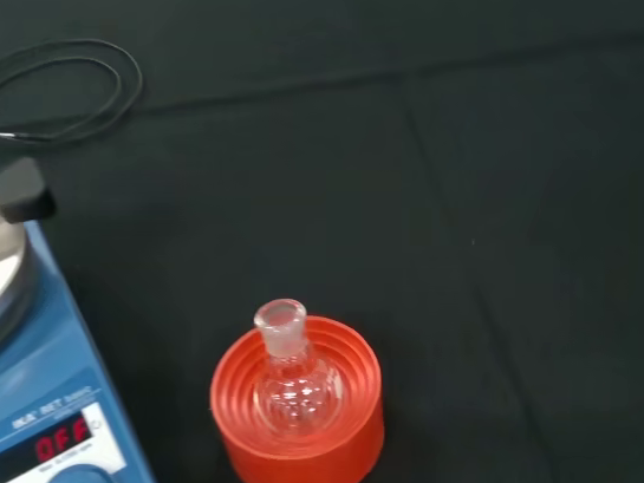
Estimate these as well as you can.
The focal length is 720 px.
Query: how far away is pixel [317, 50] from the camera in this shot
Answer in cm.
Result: 70.6 centimetres
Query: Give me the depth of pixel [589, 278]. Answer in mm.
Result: 496 millimetres
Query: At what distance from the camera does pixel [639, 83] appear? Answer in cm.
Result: 63.6 centimetres
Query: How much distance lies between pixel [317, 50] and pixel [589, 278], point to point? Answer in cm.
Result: 35.3 centimetres
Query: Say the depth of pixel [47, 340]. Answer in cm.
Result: 41.8 centimetres
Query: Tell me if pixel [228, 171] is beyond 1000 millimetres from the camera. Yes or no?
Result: no
